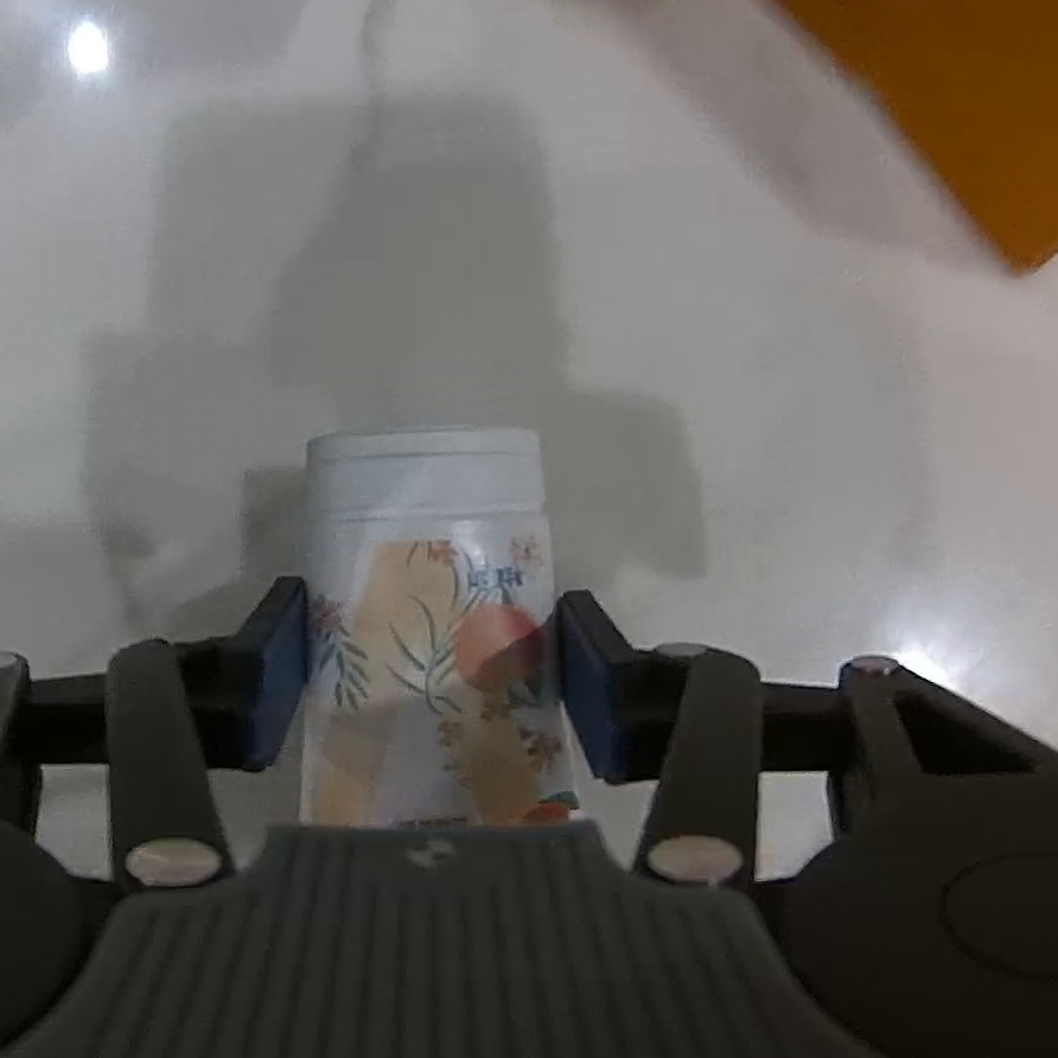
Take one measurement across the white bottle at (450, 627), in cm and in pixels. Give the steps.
Actual size ≈ 3.3 cm
Opposite edges: (311, 631), (548, 625)
Size in the image = √((548 - 311)² + (631 - 625)²) = 237 px
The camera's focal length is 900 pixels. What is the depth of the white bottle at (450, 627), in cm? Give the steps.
Distance = focal length × actual size / size in the image = 900 × 3.3 / 237 = 12.5 cm
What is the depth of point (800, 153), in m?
0.20
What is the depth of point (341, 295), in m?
0.19
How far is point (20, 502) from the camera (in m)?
0.18
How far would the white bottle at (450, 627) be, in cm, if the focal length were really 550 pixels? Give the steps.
Distance = focal length × actual size / size in the image = 550 × 3.3 / 237 = 7.7 cm
